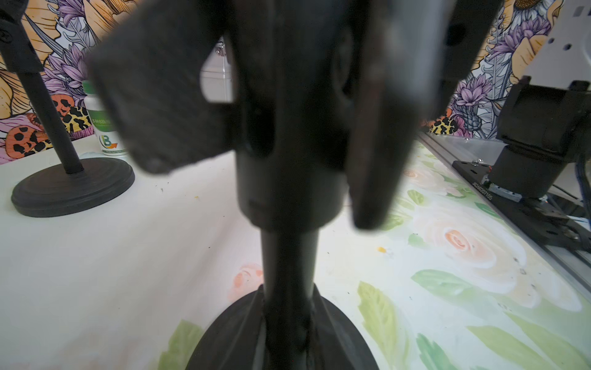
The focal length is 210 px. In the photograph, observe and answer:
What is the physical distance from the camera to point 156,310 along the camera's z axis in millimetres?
156

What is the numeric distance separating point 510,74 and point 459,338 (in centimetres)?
64.5

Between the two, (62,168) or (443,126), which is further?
(443,126)

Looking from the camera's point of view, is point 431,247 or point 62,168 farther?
point 62,168

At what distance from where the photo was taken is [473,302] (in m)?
0.175

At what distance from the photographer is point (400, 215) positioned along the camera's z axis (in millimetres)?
269

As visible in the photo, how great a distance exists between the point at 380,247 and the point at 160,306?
0.679 ft

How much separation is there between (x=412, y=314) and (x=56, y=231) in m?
0.345

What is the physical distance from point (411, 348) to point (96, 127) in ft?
1.567

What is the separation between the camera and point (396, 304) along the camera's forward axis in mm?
170

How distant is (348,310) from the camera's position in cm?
16.4

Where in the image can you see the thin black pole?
(289,266)

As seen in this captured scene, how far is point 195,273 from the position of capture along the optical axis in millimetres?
184

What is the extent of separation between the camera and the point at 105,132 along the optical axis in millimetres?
338

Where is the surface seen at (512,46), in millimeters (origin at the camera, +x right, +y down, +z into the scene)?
(519, -287, 480)

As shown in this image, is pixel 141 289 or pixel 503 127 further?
pixel 503 127

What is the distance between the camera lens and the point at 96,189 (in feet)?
0.830

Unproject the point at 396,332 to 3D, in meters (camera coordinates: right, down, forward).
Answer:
(0.079, 0.105, 0.152)
